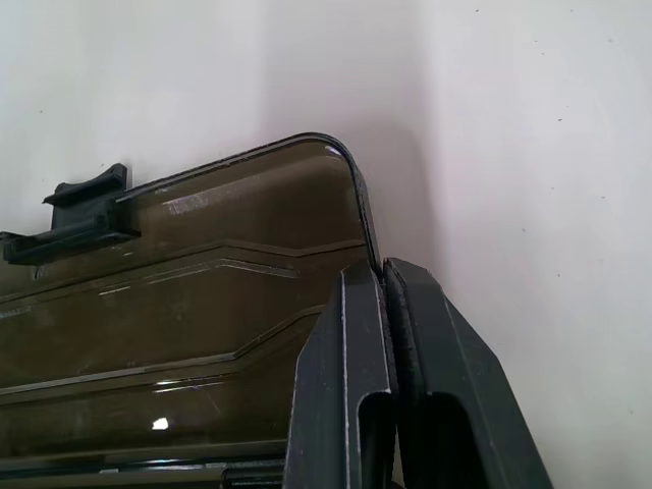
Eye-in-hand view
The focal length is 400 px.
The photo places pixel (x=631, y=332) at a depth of 9.1cm.
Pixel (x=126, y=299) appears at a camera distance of 12.9cm.
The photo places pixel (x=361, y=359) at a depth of 6.1cm.
